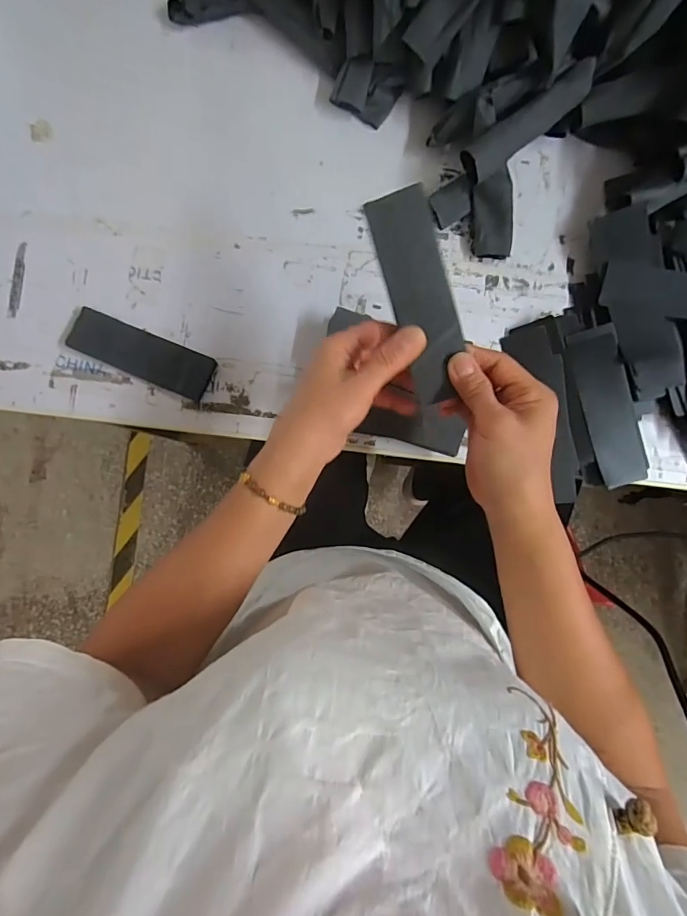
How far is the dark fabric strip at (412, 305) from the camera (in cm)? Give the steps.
Opposite edges: (393, 193), (450, 399)
Actual size ≈ 15.6 cm
Apparent size = √((450 − 393)² + (399 − 193)²) = 214 px
Focal length ≈ 460 px
Depth = focal length × actual size ÷ apparent size = 460 × 15.6 ÷ 214 = 33.5 cm
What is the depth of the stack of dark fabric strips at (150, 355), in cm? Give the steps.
Opposite edges: (72, 324), (210, 383)
Actual size ≈ 15.5 cm
Apparent size = √((210 − 72)² + (383 − 324)²) = 150 px
Depth = focal length × actual size ÷ apparent size = 460 × 15.5 ÷ 150 = 47.5 cm
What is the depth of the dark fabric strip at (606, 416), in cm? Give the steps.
Opposite edges: (585, 329), (626, 485)
Actual size ≈ 16.3 cm
Apparent size = √((626 − 585)² + (485 − 329)²) = 161 px
Depth = focal length × actual size ÷ apparent size = 460 × 16.3 ÷ 161 = 46.6 cm
